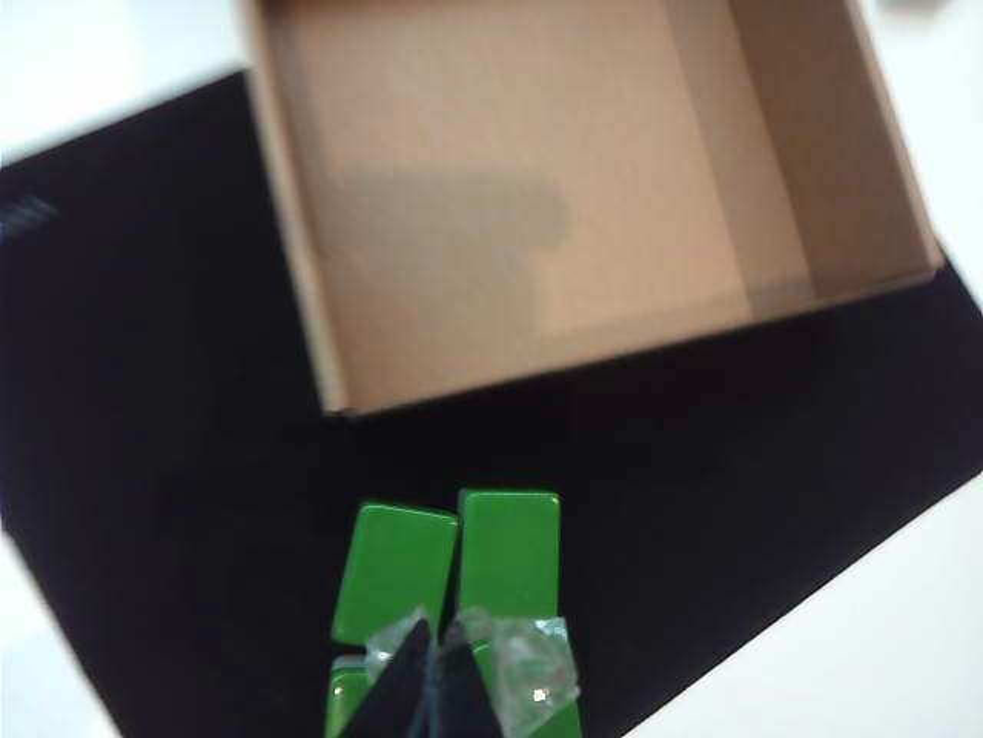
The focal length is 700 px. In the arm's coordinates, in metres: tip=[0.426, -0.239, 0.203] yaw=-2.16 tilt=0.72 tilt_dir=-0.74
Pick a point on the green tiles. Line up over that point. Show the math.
Green tiles: at (507, 555)
Spot straight below the gripper: (417, 573)
Error right in the image ~ 0.029 m
Error up in the image ~ 0.006 m
Image right, in the arm's axes = (cos(yaw), sin(yaw)) = (cos(-2.16), sin(-2.16)) = (-0.556, -0.831)
Image up, in the arm's axes = (-sin(yaw), cos(yaw)) = (0.831, -0.556)
Move = error right * image right + error up * image up = 0.029 * (-0.556, -0.831) + 0.006 * (0.831, -0.556) = (-0.011, -0.027) m
Target = tip + move = (0.426, -0.239) + (-0.011, -0.027) = (0.415, -0.266) m
Length of the move = sqrt((-0.011)**2 + (-0.027)**2) = 0.029 m
Lined up to begin with (within 0.02 m)? 0.029 >= 0.02, so no
